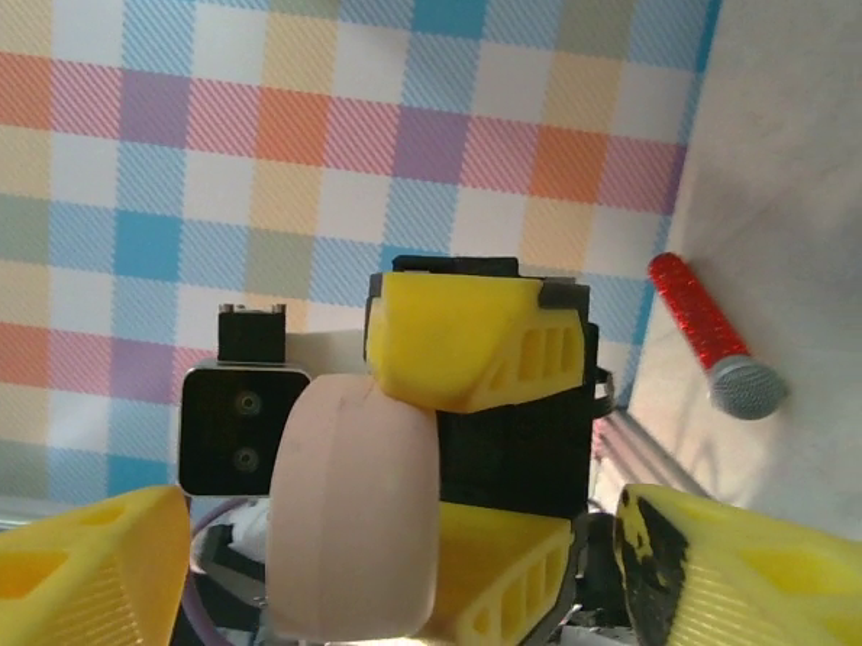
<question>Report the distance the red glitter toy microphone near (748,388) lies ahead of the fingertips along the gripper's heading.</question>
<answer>~0.297 m</answer>
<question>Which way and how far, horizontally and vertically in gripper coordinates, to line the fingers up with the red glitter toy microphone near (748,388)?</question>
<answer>0.274 m right, 0.183 m down</answer>
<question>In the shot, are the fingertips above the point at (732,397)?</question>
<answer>no</answer>
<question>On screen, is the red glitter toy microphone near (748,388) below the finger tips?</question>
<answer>no</answer>
